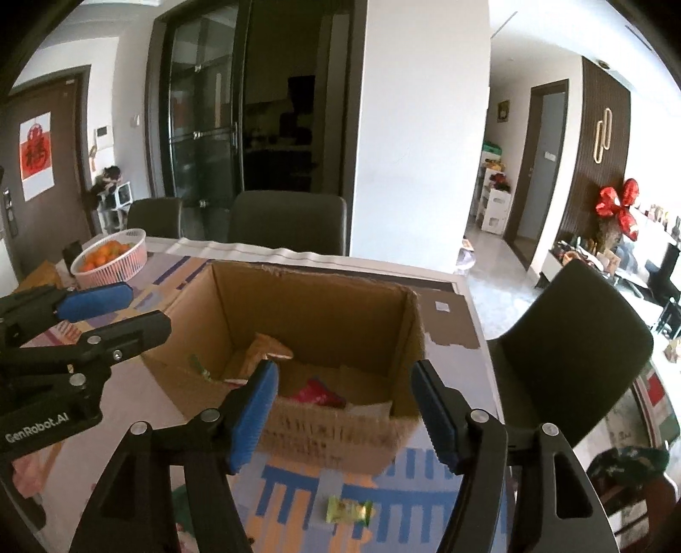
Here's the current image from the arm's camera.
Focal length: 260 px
[request] Give the depth of the spot at [452, 235] relative to the camera. I need it in mm. A rough figure will do.
[reply] 1272 millimeters
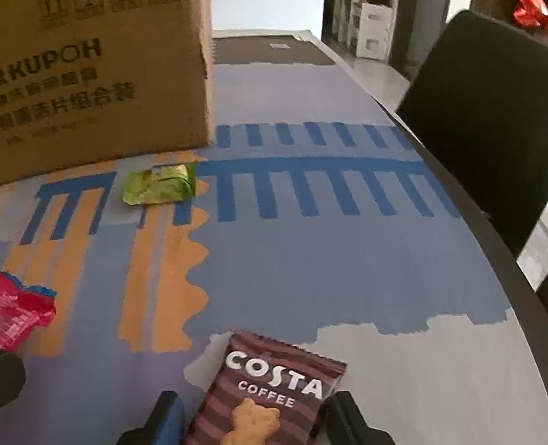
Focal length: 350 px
[request] Give the depth of the spot at [143, 137] relative to the camera. I need it in mm. A rough figure will do.
[reply] 224 millimeters
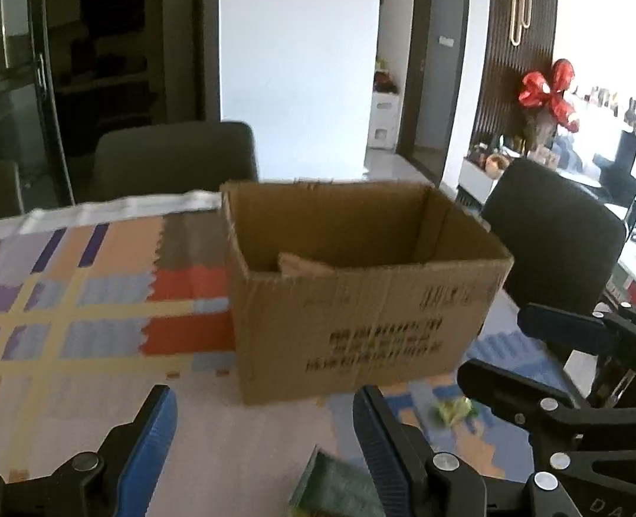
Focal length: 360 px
[request] Give the depth of the spot at [55, 238] relative to the camera. I need it in mm. A rough figure will do.
[reply] 500 millimeters
